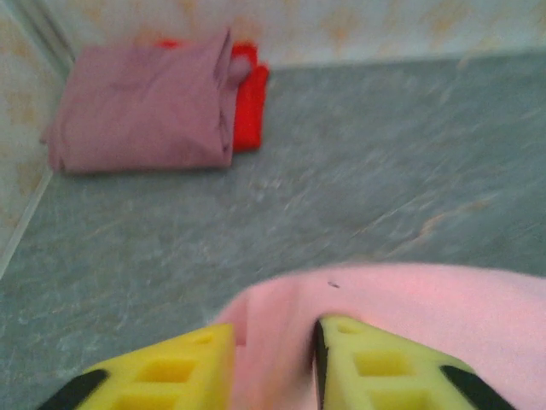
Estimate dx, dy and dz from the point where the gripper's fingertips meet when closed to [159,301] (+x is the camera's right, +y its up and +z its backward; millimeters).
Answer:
(-107, -58, -232)

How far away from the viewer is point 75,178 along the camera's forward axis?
0.426 metres

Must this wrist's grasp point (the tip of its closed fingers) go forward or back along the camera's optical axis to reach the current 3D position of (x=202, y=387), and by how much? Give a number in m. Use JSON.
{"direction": "back", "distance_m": 0.034}

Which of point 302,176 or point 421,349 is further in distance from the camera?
point 302,176

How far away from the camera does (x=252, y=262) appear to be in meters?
0.336

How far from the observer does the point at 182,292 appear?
32.8cm

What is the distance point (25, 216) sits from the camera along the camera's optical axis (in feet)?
1.324

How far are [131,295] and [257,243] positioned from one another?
0.135m

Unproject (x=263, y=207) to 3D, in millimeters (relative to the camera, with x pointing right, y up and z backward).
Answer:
(-6, -2, -369)

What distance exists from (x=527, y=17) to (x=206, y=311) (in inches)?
22.12

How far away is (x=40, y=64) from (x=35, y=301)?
0.360m

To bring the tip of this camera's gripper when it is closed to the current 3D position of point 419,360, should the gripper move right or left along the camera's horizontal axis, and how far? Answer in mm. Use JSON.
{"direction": "right", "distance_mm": 28}

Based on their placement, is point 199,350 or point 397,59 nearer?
point 199,350

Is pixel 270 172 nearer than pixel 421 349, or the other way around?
pixel 421 349

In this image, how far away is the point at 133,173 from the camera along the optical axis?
41.9 centimetres

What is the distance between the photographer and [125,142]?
38.2 centimetres

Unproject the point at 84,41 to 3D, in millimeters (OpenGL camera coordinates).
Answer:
(-288, 256, -518)

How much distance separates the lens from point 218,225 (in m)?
0.364

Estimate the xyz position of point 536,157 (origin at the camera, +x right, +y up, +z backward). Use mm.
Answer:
(292, 53, -363)

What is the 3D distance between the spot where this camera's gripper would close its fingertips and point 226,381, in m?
0.019

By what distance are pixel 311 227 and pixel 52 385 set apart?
0.915 ft

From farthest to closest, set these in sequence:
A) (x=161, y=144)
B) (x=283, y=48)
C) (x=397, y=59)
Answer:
(x=283, y=48)
(x=397, y=59)
(x=161, y=144)

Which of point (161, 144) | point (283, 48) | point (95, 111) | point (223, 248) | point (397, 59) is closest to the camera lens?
point (223, 248)

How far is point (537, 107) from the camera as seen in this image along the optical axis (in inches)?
15.77

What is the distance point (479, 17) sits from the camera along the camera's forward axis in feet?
1.502

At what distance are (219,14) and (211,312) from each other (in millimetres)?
405

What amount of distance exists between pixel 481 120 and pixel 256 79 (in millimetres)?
286
